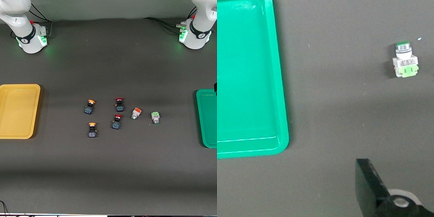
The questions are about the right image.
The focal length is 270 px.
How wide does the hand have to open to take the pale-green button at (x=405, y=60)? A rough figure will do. 4 centimeters
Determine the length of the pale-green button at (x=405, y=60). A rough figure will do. 6 centimeters
